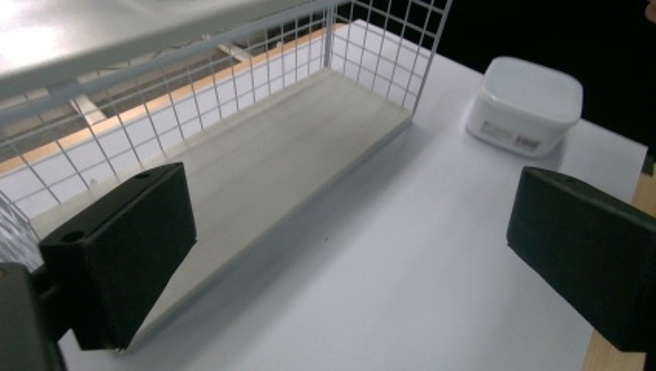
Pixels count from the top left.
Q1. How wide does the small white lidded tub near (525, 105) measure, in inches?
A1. 4.3 in

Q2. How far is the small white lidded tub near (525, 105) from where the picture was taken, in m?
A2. 0.382 m

